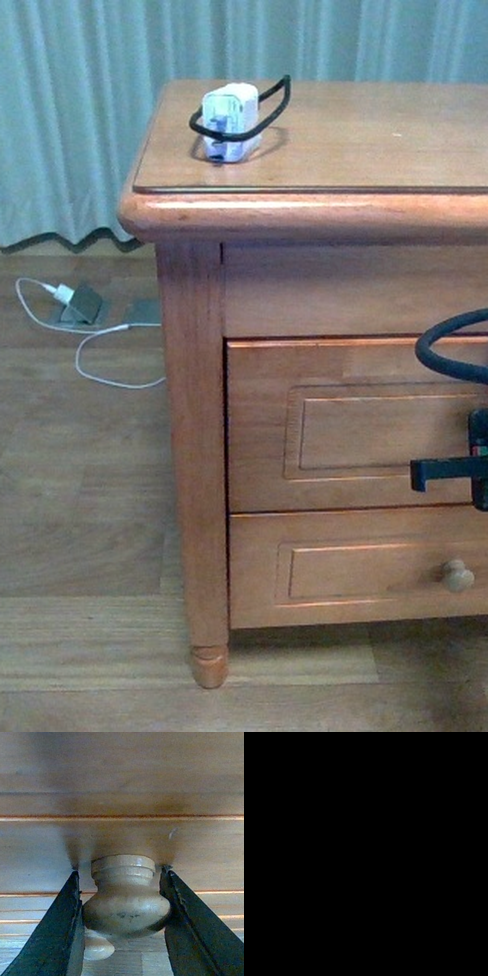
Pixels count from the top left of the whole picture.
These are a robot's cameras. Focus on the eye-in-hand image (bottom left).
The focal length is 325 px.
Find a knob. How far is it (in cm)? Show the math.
Location: (126, 899)
Edges: (126, 855), (126, 938)
Apparent size = 938 − 855 = 83 px
Actual size ≈ 2.1 cm
Depth = focal length × actual size ÷ apparent size = 325 × 2.1 ÷ 83 = 8.2 cm
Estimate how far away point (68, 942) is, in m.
0.071
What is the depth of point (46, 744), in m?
0.047
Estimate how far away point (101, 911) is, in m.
0.078
